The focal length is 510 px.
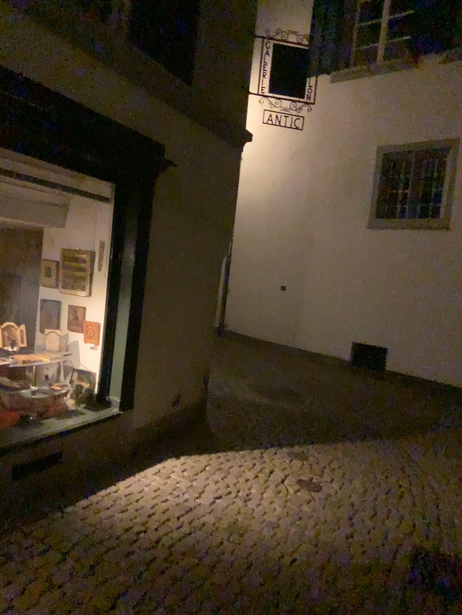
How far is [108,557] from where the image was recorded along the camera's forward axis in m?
2.69

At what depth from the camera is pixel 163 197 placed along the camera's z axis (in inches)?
166

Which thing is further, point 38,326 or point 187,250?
point 187,250

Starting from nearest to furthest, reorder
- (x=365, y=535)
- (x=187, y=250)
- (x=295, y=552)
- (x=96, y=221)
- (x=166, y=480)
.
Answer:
(x=295, y=552)
(x=365, y=535)
(x=166, y=480)
(x=96, y=221)
(x=187, y=250)

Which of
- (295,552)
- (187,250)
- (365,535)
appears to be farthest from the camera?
(187,250)

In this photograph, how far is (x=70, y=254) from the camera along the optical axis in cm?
410

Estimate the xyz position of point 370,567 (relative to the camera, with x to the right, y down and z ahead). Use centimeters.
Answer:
(82, 155, 298)

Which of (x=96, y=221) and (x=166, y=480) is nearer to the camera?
(x=166, y=480)

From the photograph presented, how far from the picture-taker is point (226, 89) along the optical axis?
4.76m

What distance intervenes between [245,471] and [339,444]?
1.28 meters

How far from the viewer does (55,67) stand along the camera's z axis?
2.99m

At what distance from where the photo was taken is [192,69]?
428 cm

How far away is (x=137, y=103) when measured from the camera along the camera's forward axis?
12.1ft

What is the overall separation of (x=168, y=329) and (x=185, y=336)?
282 millimetres

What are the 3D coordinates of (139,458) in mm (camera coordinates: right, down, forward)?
(-710, 1241, 4020)

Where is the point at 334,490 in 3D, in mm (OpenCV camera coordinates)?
(805, 1463, 3957)

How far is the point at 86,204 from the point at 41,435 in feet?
5.84

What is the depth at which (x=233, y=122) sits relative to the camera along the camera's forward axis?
4.93 m

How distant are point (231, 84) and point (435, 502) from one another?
4033mm

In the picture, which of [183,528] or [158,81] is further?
[158,81]

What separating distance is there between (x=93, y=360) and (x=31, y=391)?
57 cm

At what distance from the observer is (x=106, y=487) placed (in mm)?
3461

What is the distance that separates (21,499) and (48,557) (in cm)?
54
